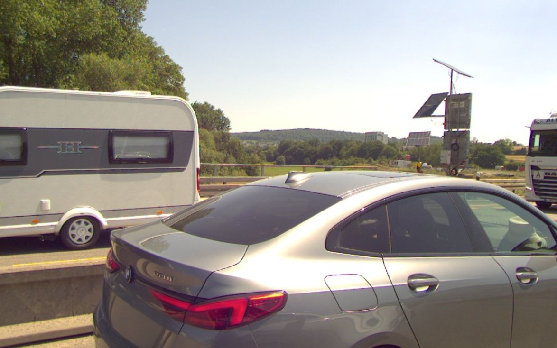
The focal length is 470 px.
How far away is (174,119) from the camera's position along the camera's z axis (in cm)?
819

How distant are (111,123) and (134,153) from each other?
25.3 inches

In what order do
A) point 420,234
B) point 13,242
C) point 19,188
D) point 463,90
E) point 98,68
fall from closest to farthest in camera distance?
point 420,234
point 19,188
point 13,242
point 463,90
point 98,68

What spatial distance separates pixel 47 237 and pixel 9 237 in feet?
2.43

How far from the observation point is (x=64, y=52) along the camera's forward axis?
48.9m

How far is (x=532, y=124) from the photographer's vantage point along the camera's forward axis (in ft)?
64.1

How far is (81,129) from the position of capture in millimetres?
7214

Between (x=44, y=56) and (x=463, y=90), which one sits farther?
(x=44, y=56)

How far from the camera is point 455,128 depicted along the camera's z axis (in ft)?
78.4

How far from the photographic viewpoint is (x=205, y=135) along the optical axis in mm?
8630

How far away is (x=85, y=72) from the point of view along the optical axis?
3826 cm

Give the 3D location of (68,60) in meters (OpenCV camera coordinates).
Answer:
(-23.18, -11.97, 49.03)

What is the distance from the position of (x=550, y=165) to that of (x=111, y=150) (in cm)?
1648

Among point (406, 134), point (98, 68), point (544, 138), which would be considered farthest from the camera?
point (98, 68)

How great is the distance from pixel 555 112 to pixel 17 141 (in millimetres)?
18348

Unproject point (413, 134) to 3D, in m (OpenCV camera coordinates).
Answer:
(7.29, -2.08, 26.54)

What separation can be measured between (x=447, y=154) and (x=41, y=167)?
813 inches

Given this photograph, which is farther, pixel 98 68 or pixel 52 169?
pixel 98 68

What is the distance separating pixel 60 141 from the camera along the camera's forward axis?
23.2ft

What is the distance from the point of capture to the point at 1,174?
6557mm

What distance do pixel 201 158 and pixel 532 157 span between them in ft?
51.1

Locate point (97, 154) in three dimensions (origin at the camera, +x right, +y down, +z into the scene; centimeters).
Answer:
(-298, -30, 740)

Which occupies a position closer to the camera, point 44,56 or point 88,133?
point 88,133
